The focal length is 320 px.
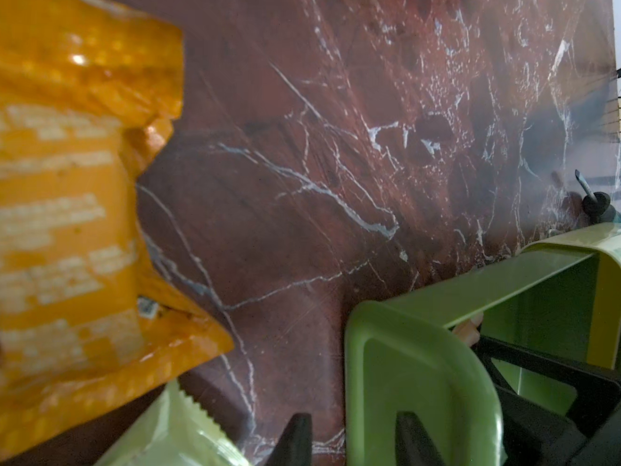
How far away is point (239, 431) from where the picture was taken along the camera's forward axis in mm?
121

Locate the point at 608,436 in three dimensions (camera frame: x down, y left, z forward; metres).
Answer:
(0.067, -0.105, 0.096)

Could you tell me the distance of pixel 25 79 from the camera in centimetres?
6.9

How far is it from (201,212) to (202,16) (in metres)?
0.055

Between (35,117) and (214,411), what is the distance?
0.309ft

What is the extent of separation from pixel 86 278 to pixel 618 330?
27.2 cm

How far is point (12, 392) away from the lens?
0.071 m

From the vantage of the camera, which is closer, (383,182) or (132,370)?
(132,370)

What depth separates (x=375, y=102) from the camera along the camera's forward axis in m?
0.142

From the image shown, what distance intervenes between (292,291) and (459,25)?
0.536 ft

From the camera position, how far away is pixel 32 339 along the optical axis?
0.067m

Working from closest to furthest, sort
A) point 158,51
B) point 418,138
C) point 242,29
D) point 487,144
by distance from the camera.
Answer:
point 158,51 → point 242,29 → point 418,138 → point 487,144

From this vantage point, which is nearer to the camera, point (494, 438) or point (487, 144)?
point (494, 438)

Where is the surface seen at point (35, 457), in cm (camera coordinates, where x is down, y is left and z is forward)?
(5.5, 7.0, 9.0)

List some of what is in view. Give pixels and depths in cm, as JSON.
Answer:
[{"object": "orange packet", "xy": [24, 210], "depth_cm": 6.4}]

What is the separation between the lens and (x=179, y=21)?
0.099 metres

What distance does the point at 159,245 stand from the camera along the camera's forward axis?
3.99 inches

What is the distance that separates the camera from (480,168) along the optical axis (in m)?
0.198
